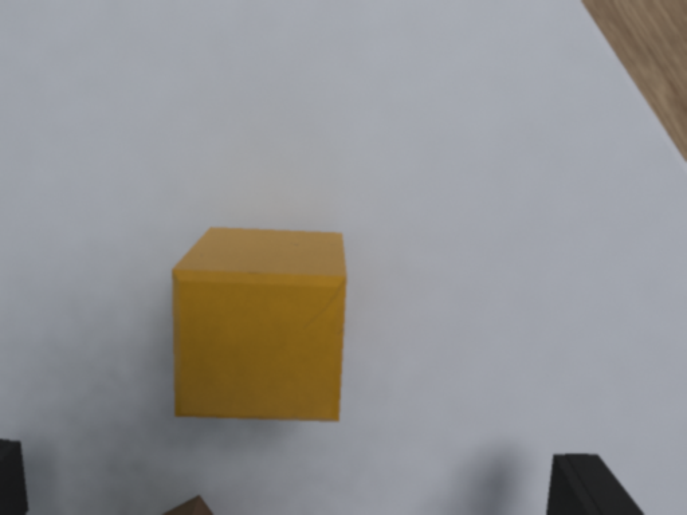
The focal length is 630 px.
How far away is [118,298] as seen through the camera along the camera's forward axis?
136 millimetres

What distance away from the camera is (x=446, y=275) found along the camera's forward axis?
0.448ft

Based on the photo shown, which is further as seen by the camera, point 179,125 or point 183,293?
point 179,125

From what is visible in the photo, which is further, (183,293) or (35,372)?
(35,372)

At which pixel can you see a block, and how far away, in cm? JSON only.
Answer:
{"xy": [259, 325], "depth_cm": 10.0}

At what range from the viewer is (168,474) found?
0.482 ft

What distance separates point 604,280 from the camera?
0.452 ft

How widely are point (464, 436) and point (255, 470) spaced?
50mm

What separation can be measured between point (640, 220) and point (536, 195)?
0.02 meters

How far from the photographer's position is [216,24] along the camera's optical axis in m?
0.12

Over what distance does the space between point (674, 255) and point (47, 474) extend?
150 mm

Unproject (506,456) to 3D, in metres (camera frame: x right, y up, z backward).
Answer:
(0.038, -0.047, -0.148)

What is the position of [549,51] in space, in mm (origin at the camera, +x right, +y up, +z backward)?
(41, 41, -126)

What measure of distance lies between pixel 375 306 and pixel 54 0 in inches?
3.49

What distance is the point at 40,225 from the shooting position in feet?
0.43

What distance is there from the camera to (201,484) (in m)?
0.15

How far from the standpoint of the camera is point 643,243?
0.446 feet
